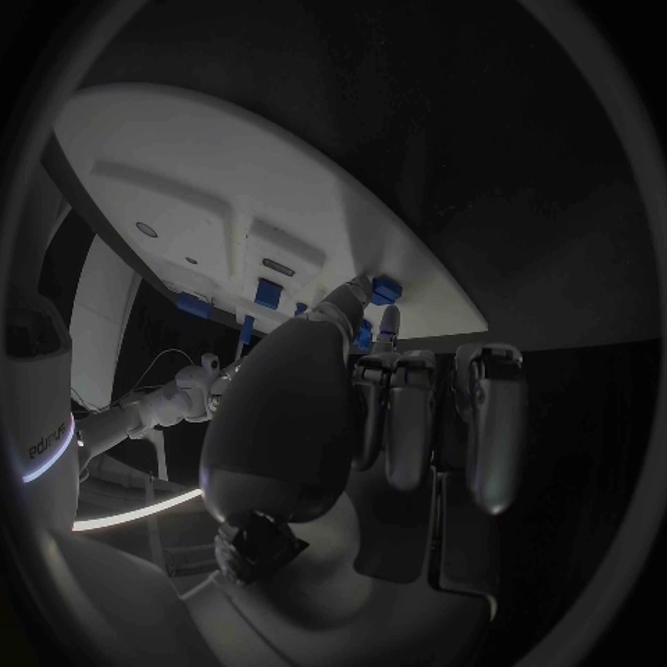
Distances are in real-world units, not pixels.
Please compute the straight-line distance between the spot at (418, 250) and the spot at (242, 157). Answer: 10.1 centimetres
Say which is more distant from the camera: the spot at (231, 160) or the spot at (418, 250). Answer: the spot at (418, 250)
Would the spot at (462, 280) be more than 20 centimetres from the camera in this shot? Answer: no
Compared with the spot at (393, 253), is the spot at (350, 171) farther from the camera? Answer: no
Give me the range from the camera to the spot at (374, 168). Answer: 7.0 centimetres
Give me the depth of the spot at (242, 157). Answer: 6.5 centimetres
